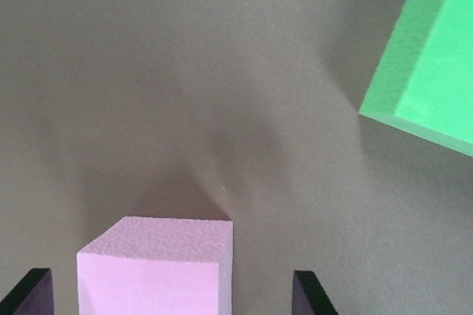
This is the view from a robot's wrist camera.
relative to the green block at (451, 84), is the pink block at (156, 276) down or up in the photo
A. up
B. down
B. down
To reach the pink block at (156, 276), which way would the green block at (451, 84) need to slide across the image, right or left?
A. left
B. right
A. left
